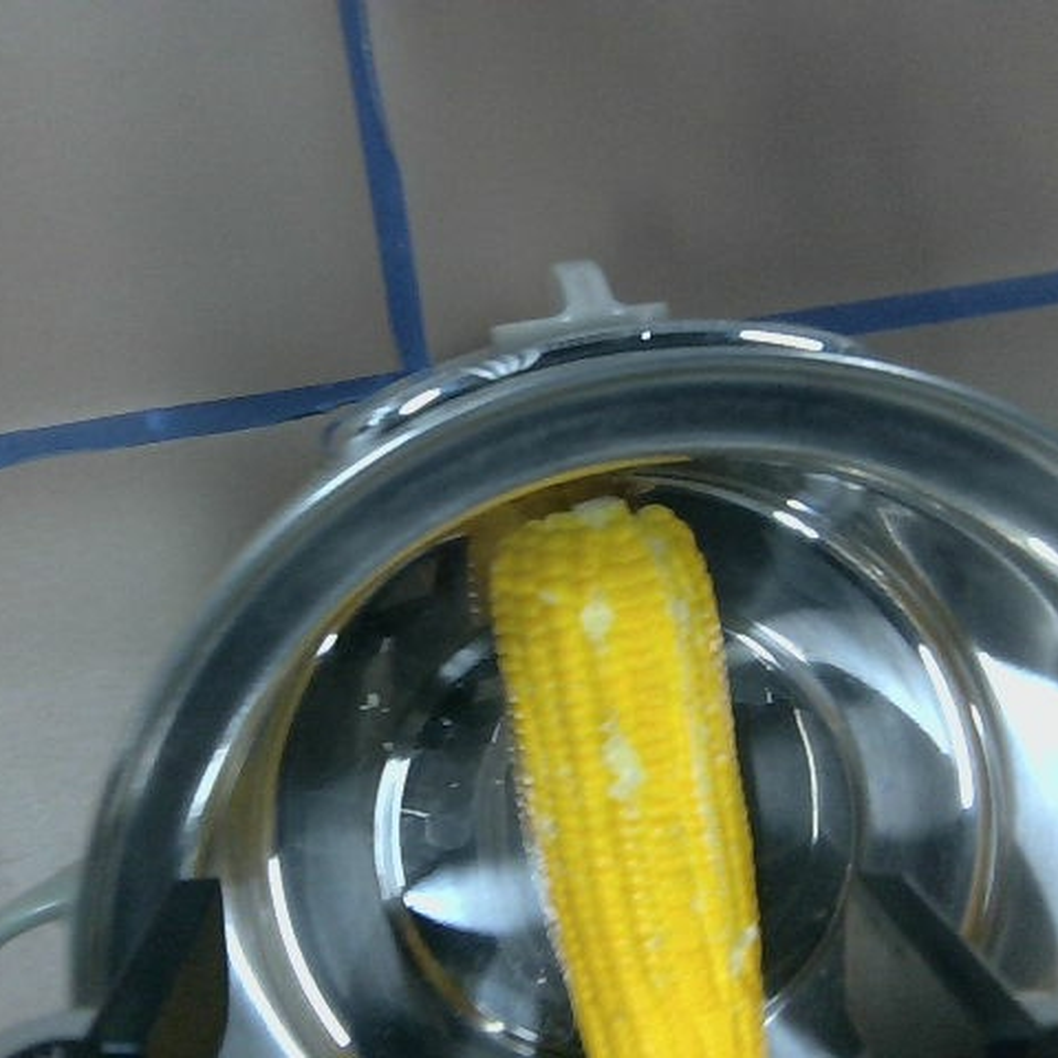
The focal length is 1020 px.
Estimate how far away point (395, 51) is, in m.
0.30
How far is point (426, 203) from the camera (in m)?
0.30
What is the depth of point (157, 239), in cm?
30.1
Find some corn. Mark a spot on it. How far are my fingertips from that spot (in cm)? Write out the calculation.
Where the fingertips would meet: at (528, 899), depth ≈ 16.0 cm
Corn: at (607, 627), depth ≈ 21.9 cm
Forward = object depth - fingertip depth = 21.9 - 16.0 = 5.9 cm
Right of the fingertips ≈ 2.2 cm
Down from the fingertips ≈ -3.7 cm
Distance = √(forward² + right² + down²) = √(5.9² + 2.2² + (-3.7)²) = 7.3 cm
